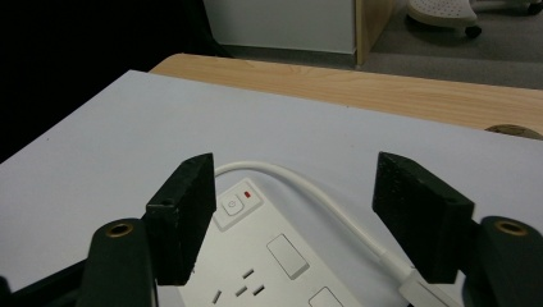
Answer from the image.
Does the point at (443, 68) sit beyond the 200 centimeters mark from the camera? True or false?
false
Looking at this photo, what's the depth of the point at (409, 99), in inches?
Depth: 12.5 inches.
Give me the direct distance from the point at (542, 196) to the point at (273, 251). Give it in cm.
It comes to 19.0 centimeters.
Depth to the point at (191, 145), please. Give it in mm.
About 317 millimeters.
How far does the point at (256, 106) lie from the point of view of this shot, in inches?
Roughly 13.3 inches.
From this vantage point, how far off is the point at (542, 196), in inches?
The depth is 7.6 inches.
